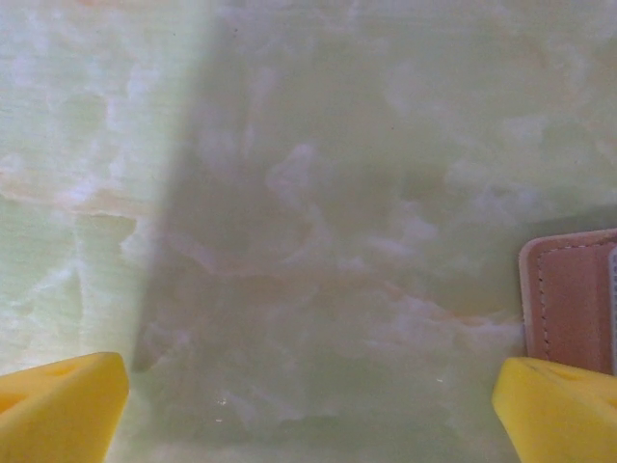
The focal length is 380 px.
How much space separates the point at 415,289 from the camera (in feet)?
0.302

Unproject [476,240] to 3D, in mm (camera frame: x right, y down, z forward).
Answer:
(40, 2, 91)

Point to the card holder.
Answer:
[569,299]

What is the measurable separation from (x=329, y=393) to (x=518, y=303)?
51 millimetres

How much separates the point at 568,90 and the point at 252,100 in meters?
0.075

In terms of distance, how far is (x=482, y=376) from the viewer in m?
0.092

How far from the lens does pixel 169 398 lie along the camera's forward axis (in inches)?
3.82

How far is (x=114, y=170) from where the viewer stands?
0.094 m

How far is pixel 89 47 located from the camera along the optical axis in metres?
0.093

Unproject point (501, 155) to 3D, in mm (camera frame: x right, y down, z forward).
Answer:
(46, -18, 89)

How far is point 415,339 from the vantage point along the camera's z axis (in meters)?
0.093

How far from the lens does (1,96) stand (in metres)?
0.095

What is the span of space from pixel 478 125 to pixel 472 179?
13 mm

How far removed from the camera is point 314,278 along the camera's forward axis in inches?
3.67

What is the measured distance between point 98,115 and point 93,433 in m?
0.074
